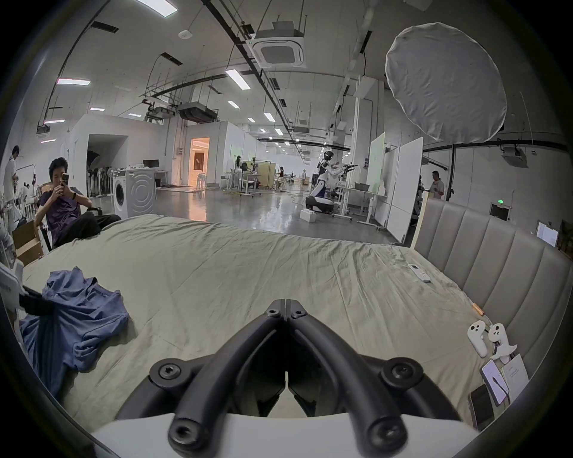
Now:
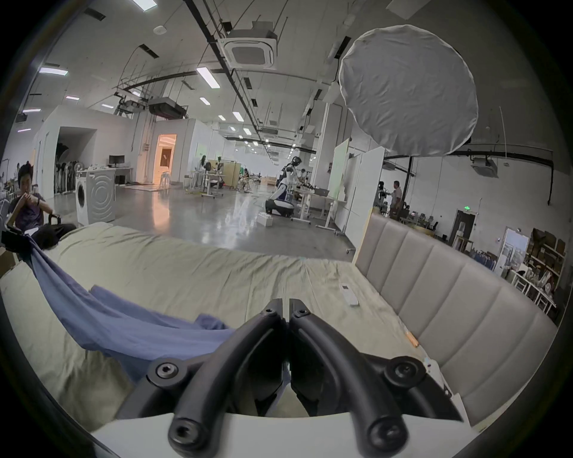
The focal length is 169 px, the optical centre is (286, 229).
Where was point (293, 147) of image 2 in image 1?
[324, 145]
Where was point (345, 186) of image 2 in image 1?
[384, 180]
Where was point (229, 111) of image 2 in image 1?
[260, 112]
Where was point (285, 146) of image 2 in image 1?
[316, 144]
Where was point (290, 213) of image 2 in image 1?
[331, 210]
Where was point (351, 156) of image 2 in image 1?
[387, 150]
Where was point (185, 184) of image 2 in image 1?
[221, 185]
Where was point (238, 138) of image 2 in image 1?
[269, 139]
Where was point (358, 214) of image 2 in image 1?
[400, 208]
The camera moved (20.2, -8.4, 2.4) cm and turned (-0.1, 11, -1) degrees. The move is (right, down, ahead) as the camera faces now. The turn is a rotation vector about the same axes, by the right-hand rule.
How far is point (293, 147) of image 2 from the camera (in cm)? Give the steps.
Same point in image 1: (324, 145)
Lens distortion: too large to triangulate
Depth ≈ 677.7 cm
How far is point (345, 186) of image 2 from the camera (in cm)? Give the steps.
Same point in image 1: (384, 180)
Lens distortion: too large to triangulate
Depth ≈ 380.5 cm
